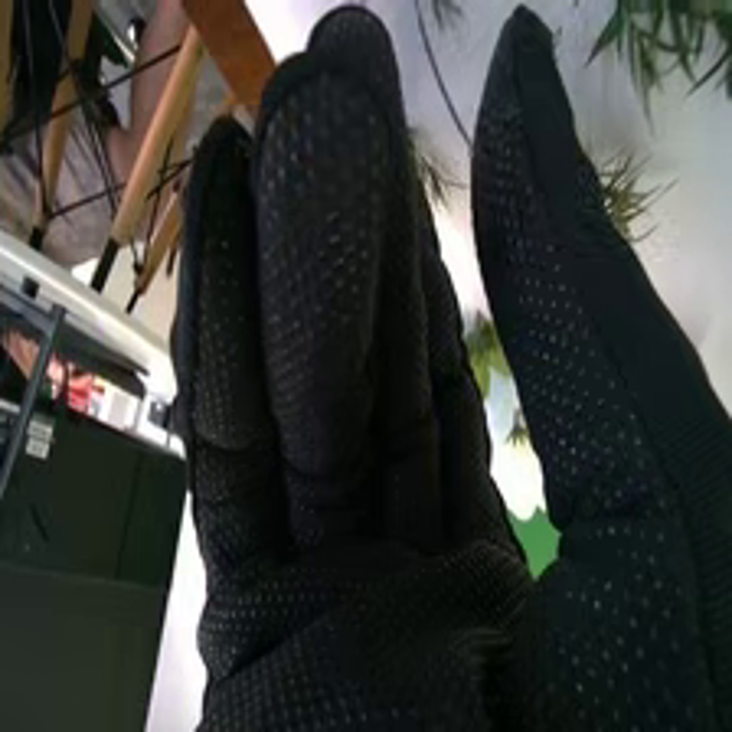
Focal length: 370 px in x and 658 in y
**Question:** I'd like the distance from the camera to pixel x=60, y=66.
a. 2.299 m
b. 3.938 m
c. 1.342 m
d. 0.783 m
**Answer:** d

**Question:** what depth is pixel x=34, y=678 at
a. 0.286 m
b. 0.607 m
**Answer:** b

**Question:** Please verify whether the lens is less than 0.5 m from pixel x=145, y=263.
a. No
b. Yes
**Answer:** a

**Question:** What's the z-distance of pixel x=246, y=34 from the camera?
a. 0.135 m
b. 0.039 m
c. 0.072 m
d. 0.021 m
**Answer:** a

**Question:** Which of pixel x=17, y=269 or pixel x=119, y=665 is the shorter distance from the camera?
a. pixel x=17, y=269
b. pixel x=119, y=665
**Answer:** a

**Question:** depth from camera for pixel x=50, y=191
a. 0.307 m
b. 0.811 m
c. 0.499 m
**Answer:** b

